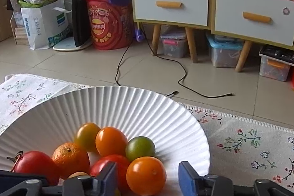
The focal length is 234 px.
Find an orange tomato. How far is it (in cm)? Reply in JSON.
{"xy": [146, 176], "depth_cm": 15.0}
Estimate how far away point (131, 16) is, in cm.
127.3
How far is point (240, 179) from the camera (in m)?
0.207
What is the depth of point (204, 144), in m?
0.189
